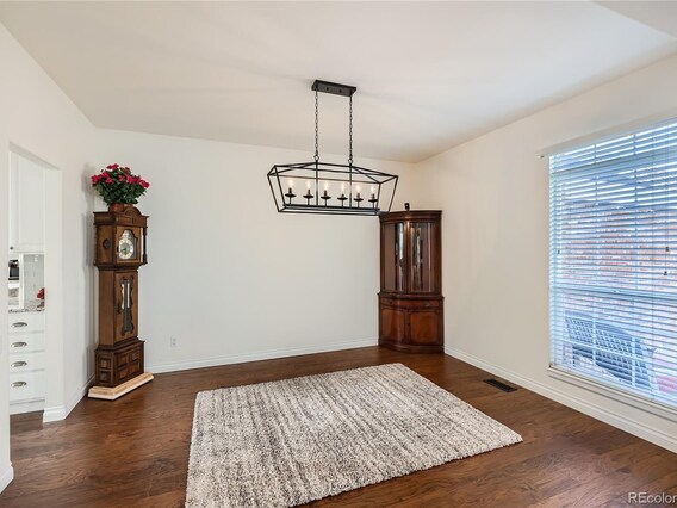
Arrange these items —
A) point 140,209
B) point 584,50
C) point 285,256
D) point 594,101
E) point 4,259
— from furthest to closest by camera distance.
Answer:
point 285,256 > point 140,209 > point 594,101 > point 584,50 > point 4,259

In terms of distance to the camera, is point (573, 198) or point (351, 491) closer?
point (351, 491)

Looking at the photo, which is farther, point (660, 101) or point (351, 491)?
point (660, 101)

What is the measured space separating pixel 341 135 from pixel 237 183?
58.4 inches

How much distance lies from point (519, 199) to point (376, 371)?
254 centimetres

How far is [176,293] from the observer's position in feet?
12.9

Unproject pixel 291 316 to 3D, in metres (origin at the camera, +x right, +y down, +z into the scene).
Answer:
(-0.68, 0.89, 4.54)

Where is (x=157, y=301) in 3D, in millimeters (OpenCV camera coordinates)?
(-2206, 576, 3834)

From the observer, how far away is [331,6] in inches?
72.0

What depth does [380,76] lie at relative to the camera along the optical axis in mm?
2617

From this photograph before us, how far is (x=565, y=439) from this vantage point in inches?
102

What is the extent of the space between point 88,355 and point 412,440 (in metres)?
3.34

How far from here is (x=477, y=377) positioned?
3832mm

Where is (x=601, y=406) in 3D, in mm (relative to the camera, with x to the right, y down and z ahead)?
(2278, 1325, 2922)

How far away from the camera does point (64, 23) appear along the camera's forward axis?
1.89 meters

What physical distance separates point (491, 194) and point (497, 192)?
8 cm

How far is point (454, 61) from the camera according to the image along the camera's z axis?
2424 mm

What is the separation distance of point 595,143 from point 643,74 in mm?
547

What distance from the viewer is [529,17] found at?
196cm

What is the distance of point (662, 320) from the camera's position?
8.35ft

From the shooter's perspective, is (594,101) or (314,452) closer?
(314,452)

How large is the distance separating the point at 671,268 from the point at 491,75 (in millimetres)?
1963

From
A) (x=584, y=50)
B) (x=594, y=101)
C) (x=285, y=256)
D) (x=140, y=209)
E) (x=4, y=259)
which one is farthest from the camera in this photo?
(x=285, y=256)
